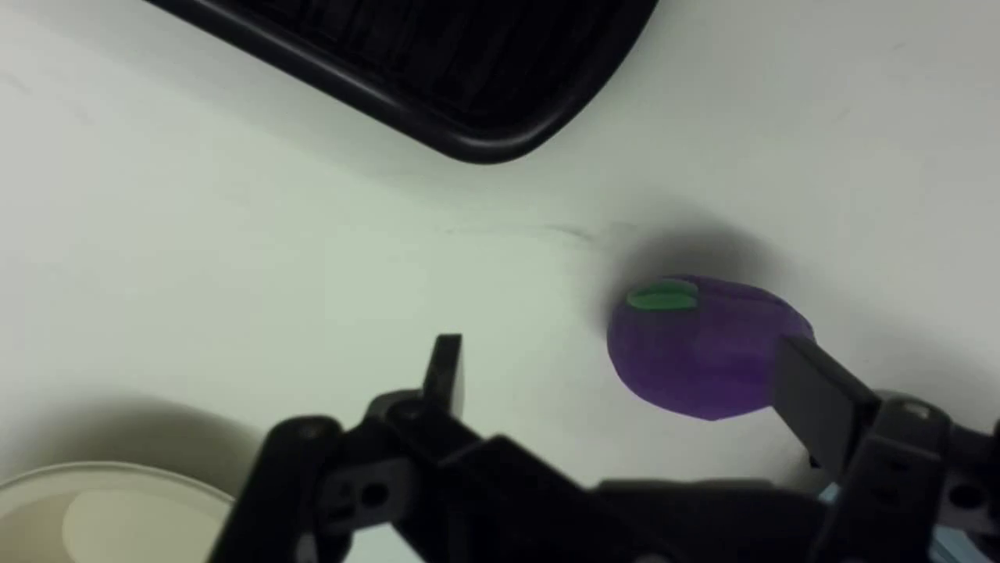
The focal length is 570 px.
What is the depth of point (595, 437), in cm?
32.5
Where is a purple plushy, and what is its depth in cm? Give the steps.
Location: (692, 338)
Edge pixels: (691, 415), (723, 281)
Apparent span = √((723 - 691)² + (415 - 281)²) = 138 px
True span ≈ 6.0 cm
Distance from the camera = focal length · true span / apparent span = 570 · 6.0 / 138 = 24.8 cm
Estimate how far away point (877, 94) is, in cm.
26.8
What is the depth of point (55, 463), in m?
0.286
